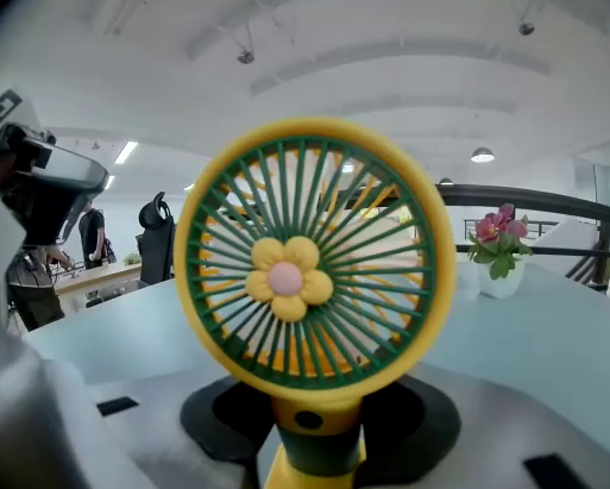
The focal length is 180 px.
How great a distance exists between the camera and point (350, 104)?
3462 mm

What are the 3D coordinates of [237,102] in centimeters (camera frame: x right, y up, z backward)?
(-131.8, 269.1, -292.8)

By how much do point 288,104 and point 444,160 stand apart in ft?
16.209

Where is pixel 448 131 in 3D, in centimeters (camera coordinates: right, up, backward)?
(375.6, 315.7, -361.0)

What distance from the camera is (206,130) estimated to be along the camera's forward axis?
2598mm

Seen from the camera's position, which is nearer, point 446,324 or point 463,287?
point 446,324

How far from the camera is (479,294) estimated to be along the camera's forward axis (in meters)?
0.233

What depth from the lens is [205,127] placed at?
8.418 ft

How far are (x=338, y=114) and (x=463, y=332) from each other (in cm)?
492.0

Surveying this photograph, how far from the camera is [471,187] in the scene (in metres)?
0.493

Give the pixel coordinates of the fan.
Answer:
(313, 264)

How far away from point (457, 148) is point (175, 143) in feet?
22.902

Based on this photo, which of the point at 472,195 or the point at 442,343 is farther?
the point at 472,195

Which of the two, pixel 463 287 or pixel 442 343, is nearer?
pixel 442 343

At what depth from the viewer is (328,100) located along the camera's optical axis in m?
3.382

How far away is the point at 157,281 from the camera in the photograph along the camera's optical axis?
81.4cm

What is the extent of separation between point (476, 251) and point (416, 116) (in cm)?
506.8

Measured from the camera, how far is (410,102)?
10.138 feet
